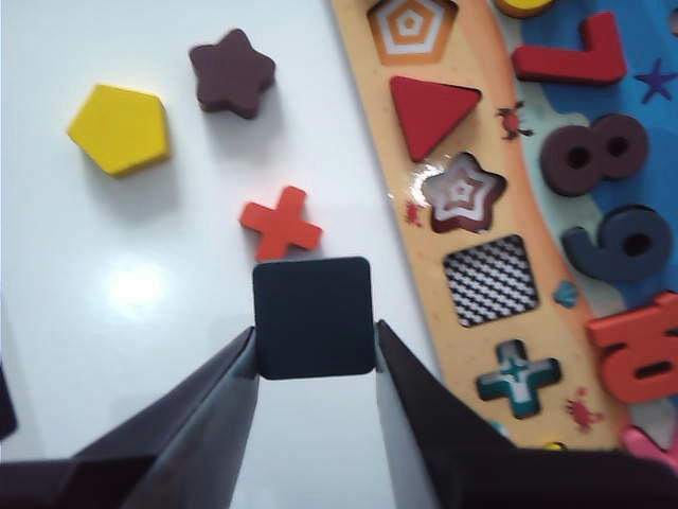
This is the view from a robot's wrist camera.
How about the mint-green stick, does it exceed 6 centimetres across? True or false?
No mint-green stick in view.
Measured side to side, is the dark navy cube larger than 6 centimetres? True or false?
False.
